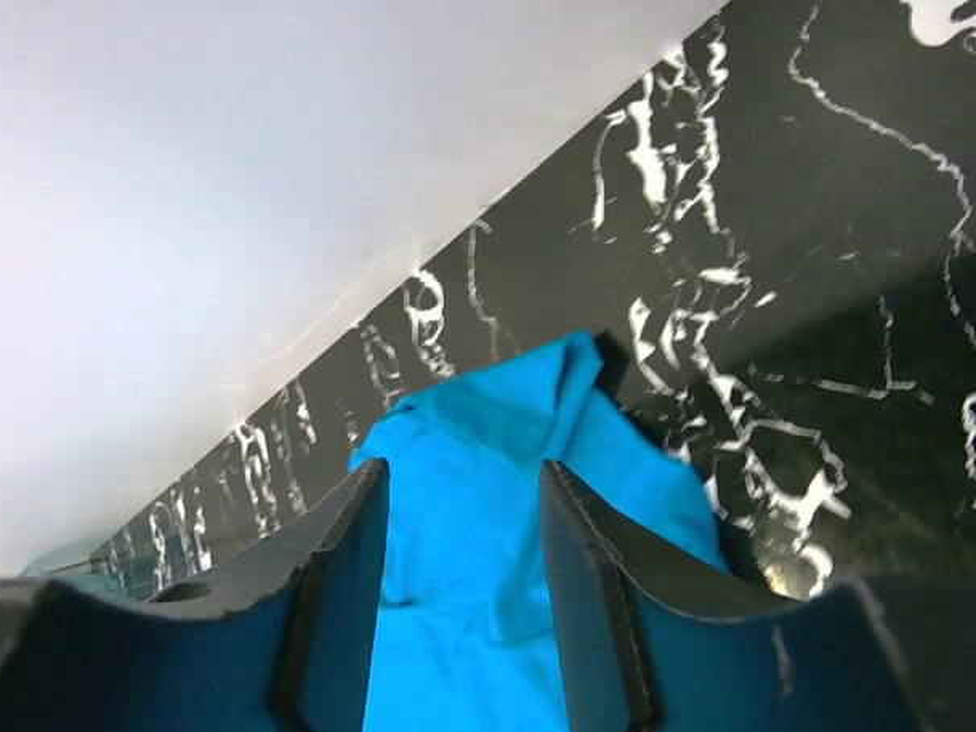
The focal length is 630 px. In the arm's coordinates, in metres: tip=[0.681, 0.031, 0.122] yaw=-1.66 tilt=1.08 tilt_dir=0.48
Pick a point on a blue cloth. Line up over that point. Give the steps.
Blue cloth: pixel (465, 692)
Spot straight below the gripper: (671, 437)
Gap right in the image ≈ -0.107 m
Gap up in the image ≈ -0.131 m
Image right, in the arm's axes = (cos(yaw), sin(yaw)) = (cos(-1.66), sin(-1.66)) = (-0.089, -0.996)
Image up, in the arm's axes = (-sin(yaw), cos(yaw)) = (0.996, -0.089)
Move = gap right × image right + gap up × image up = -0.107 × (-0.089, -0.996) + (-0.131) × (0.996, -0.089) = (-0.121, 0.118) m
Goal = tip + move = (0.681, 0.031) + (-0.121, 0.118) = (0.560, 0.149) m
Length of the move = √((-0.121)² + 0.118²) = 0.169 m
Lined up to begin with (within 0.02 m)? 0.169 ≥ 0.02, so no
